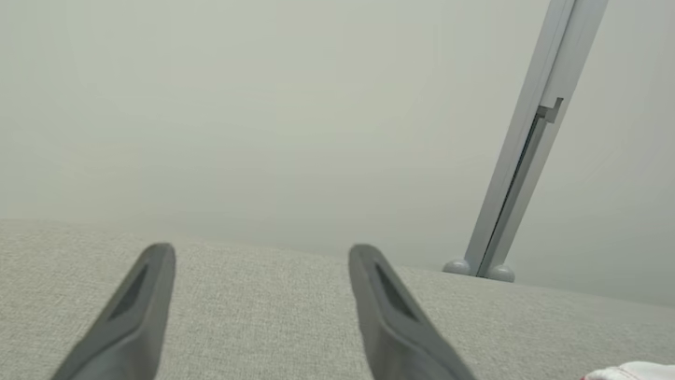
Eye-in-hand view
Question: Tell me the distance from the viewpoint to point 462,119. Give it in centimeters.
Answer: 68.3 cm

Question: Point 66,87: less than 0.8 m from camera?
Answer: yes

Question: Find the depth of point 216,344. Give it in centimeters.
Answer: 28.2 cm

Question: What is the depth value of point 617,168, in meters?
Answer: 0.719 m

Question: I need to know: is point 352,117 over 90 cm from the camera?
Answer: no

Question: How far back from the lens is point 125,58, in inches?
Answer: 25.4 in

